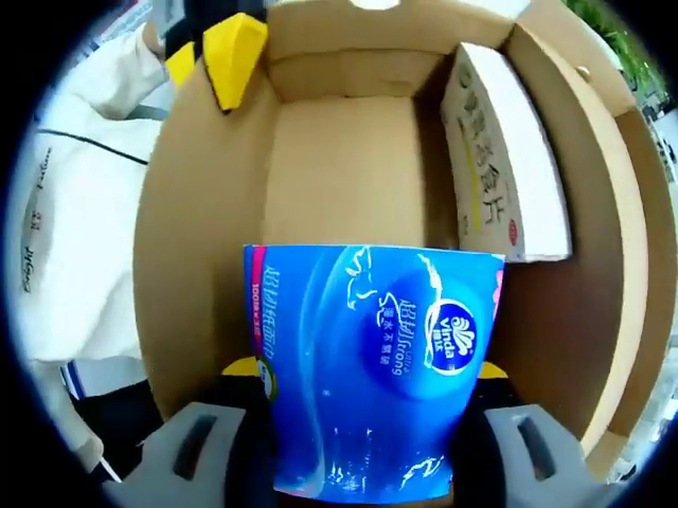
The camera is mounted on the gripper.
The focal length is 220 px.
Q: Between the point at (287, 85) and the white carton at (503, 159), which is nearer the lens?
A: the white carton at (503, 159)
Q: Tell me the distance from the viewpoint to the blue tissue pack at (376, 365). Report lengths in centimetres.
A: 5.8 centimetres
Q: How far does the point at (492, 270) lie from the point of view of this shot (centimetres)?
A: 6.5 centimetres
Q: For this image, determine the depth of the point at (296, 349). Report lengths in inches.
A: 2.4 inches
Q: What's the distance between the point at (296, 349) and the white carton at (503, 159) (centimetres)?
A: 10.0 centimetres
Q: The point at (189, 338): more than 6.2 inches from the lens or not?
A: no
